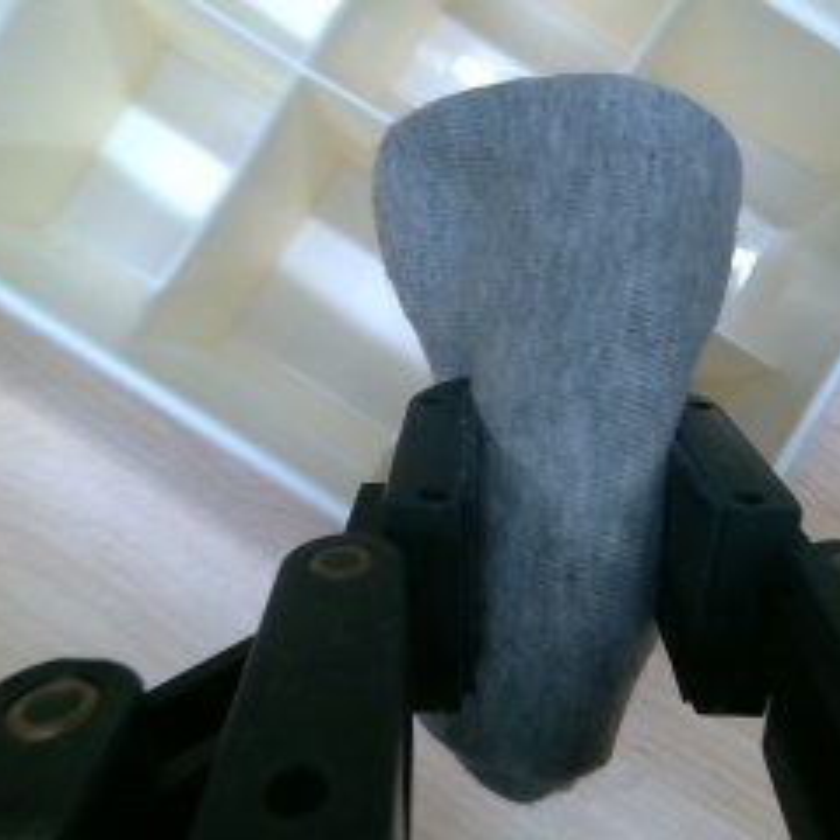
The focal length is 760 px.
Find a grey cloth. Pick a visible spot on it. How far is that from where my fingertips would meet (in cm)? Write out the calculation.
Where the fingertips would meet: pixel (556, 464), depth ~ 11.2 cm
Grey cloth: pixel (554, 183), depth ~ 8.0 cm
Forward = object depth - fingertip depth = 8.0 - 11.2 = -3.2 cm
Right of the fingertips ~ -0.3 cm
Down from the fingertips ~ -3.1 cm
Straight-line distance = sqrt(forward**2 + right**2 + down**2) = sqrt((-3.2)**2 + (-0.3)**2 + (-3.1)**2) = 4.5 cm
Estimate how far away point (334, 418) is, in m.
0.196
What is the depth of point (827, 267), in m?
0.161
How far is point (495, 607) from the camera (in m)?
0.086
